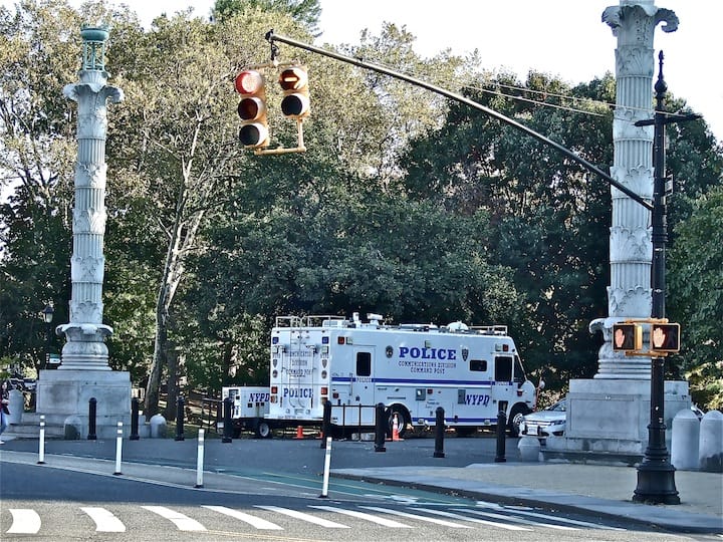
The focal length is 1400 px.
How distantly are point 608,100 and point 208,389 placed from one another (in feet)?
75.4

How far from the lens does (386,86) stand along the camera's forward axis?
67875 millimetres

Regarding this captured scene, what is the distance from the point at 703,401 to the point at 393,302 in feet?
41.4

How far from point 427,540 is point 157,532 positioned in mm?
2920

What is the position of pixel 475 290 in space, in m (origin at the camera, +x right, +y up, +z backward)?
(4.35, -0.75, -53.47)

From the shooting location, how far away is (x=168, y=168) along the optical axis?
55.9 metres

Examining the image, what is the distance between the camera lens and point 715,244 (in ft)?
149

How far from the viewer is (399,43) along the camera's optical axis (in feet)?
229

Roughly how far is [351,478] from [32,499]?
8.45 metres

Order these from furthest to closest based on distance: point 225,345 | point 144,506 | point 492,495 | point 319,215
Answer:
point 225,345
point 319,215
point 492,495
point 144,506

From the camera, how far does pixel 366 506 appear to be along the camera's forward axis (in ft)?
65.3

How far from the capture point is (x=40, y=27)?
56969 millimetres

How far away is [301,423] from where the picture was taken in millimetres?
42031

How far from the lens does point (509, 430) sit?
150 ft

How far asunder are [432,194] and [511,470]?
35.4 m

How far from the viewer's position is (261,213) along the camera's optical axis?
53375mm

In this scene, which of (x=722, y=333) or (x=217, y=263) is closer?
(x=722, y=333)

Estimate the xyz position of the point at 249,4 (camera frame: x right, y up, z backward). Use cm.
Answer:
(-586, 1395, -7338)

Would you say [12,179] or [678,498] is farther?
[12,179]

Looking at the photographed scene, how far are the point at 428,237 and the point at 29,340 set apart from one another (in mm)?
17700

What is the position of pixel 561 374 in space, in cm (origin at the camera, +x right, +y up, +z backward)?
(855, -444, -5988)

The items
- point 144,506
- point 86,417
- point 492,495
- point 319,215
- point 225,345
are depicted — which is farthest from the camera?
point 225,345

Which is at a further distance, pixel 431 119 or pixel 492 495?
pixel 431 119
